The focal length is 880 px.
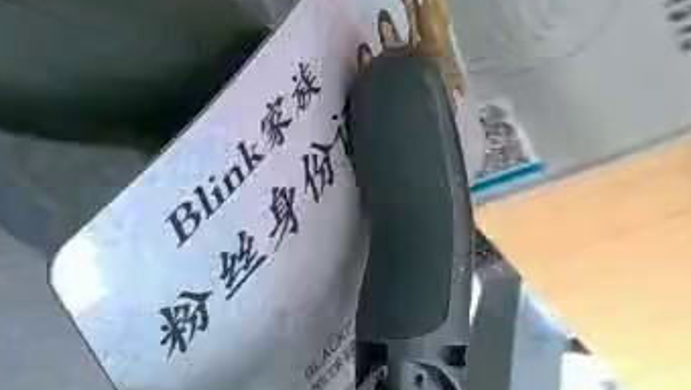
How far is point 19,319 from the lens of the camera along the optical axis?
162.0 cm

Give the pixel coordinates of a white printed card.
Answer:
(238, 242)

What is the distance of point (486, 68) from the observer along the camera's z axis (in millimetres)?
170

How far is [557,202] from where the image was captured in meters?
0.25

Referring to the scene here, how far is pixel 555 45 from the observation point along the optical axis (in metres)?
0.17

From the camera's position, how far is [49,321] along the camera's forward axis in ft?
5.33

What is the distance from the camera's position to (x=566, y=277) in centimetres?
27.5

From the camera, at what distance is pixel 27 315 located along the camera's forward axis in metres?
1.61

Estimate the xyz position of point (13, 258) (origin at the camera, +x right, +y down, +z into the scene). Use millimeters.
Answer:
(-553, 109, 1490)

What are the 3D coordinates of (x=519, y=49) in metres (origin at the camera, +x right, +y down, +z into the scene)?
(0.033, -0.027, 0.167)

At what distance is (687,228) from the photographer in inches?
10.09
